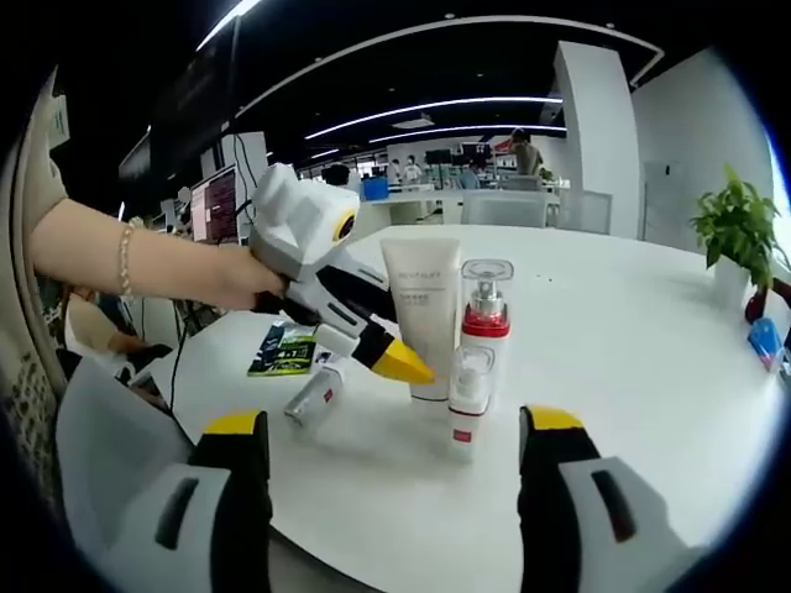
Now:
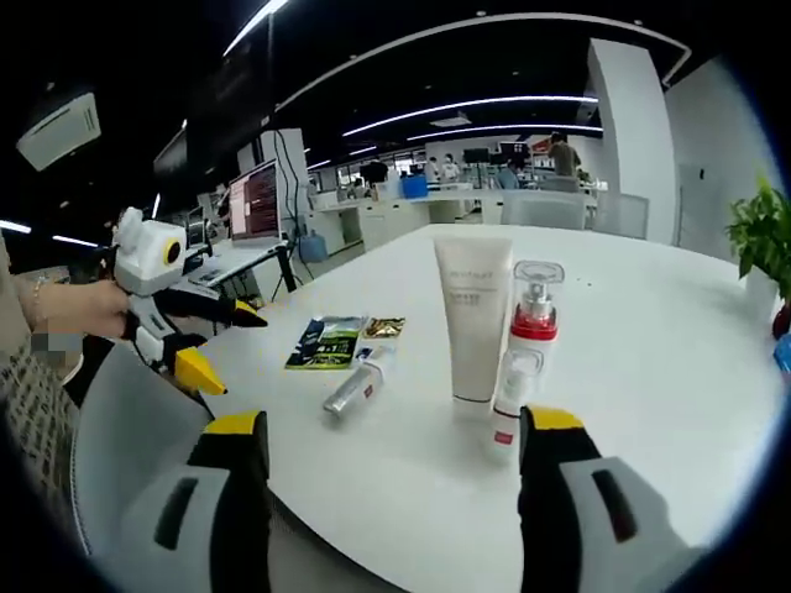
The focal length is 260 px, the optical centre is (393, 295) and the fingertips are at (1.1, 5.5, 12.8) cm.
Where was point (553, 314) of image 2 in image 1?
[504, 311]
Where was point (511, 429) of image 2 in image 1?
[468, 427]
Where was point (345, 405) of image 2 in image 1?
[306, 410]
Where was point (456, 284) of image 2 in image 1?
[405, 285]
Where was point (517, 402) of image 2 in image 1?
[471, 399]
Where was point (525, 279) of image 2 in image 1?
[474, 278]
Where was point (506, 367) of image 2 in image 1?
[457, 366]
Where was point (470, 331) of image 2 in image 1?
[421, 331]
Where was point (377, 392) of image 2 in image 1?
[337, 395]
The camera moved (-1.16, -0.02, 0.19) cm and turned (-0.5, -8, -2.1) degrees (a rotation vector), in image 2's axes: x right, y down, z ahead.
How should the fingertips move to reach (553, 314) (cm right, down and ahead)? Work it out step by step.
Same point in image 1: (504, 311)
Lens distortion: too large to triangulate
Depth ~ 16.6 cm
Right of the camera ~ 11.8 cm
Down from the camera ~ 1.4 cm
Offset = (right, down, depth) - fingertips = (11.8, 1.4, 16.6) - (1.1, 5.5, 12.8) = (10.7, -4.1, 3.8) cm
If I closed now, would that point be between the fingertips? no
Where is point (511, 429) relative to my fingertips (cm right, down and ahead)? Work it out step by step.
Same point in image 1: (468, 427)
Lens distortion: too large to triangulate
Depth ~ 15.9 cm
Right of the camera ~ 8.7 cm
Down from the camera ~ 9.8 cm
Offset = (right, down, depth) - fingertips = (8.7, 9.8, 15.9) - (1.1, 5.5, 12.8) = (7.6, 4.3, 3.1) cm
If I closed now, would that point be between the fingertips? no
